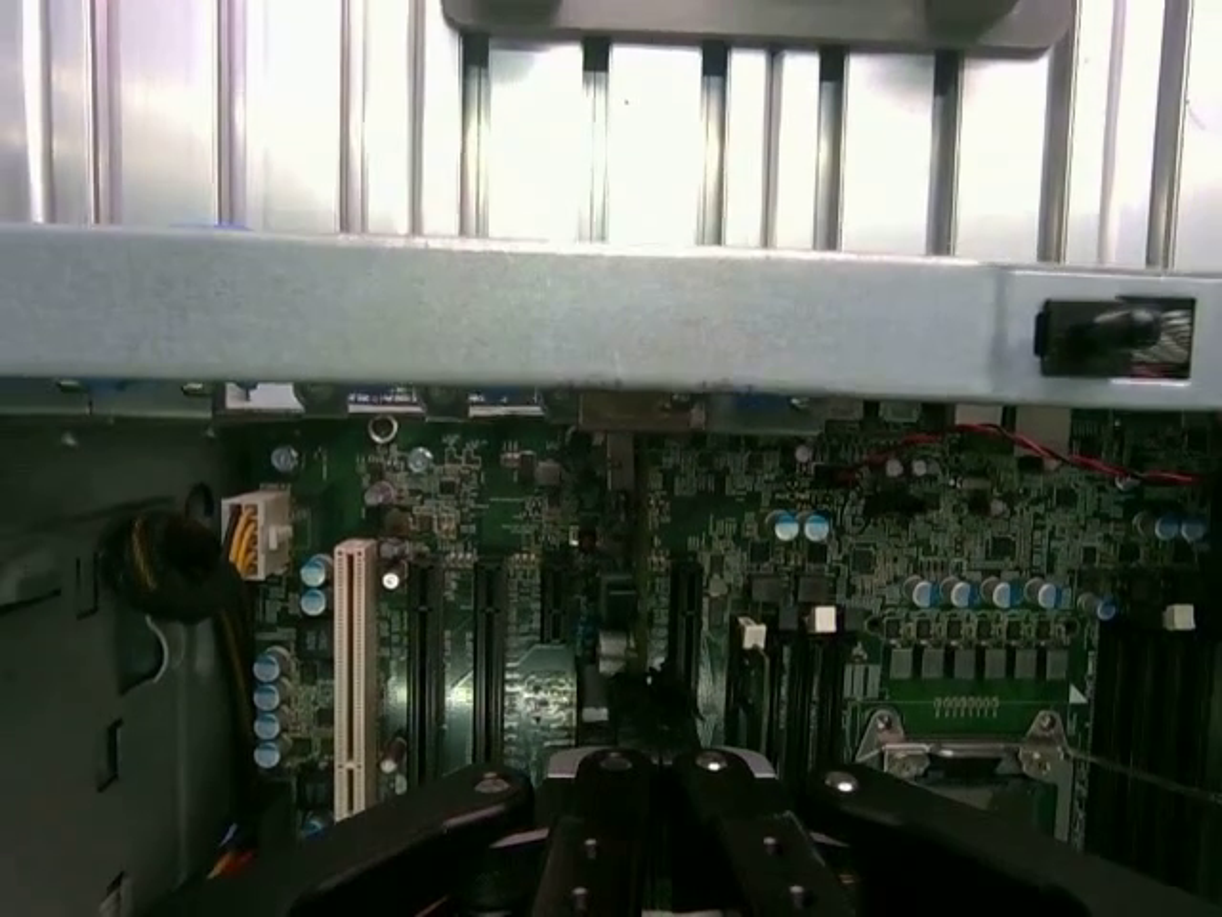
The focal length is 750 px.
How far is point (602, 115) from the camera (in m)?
0.248
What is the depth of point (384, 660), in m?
0.235
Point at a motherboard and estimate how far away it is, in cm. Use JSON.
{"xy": [884, 587], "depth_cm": 24.1}
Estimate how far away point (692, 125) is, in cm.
24.8
